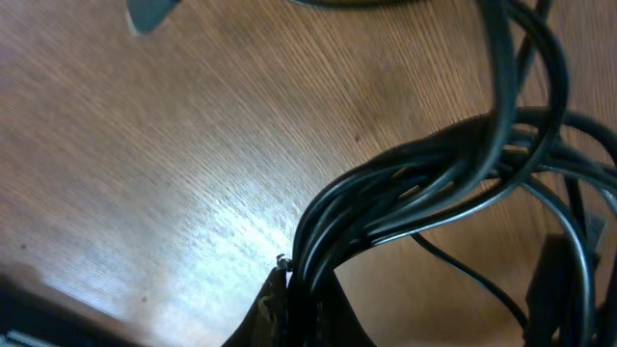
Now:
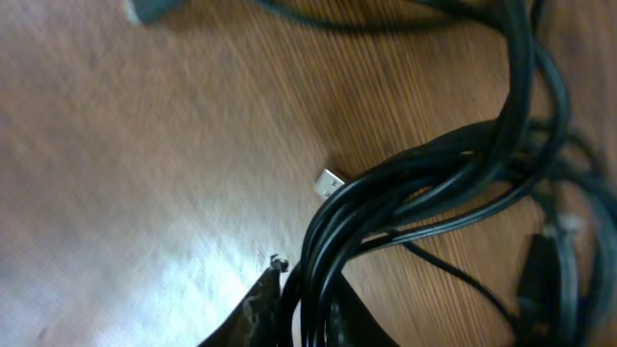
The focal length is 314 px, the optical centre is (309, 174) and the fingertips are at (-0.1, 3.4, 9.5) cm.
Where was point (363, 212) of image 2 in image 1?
[351, 214]
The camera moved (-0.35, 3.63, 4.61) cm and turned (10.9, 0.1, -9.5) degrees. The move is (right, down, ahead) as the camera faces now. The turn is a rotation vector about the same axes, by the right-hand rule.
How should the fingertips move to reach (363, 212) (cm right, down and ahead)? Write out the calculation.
Same point in image 1: (351, 214)
Lens distortion: small
Corrected for the turn = (351, 214) rotated by (-10.9, -0.1, 9.5) degrees = (340, 283)
Parallax in y = 283 - 212 = 71 px
Pixels from centre = 283 - 174 = 109 px
Depth = (focal length * move down - pixels from centre * move ahead) / parallax = (314 * 3.63 - 109 * 4.61) / 71 = (1139.82 - 502.49) / 71 = 637.33 / 71 = 9.0 cm
Right of the camera = (x - centre x) * depth / focal length = (363 - 309) * 9.0 / 314 = 1.5 cm
Down from the camera = (y - centre y) * depth / focal length = (212 - 174) * 9.0 / 314 = 1.1 cm
From the fingertips = (right, down, depth) - fingertips = (1.5, 1.1, 9.0) - (-0.1, 3.4, 9.5) = (1.6, -2.3, -0.5) cm
Is that point where the fingertips would close? no
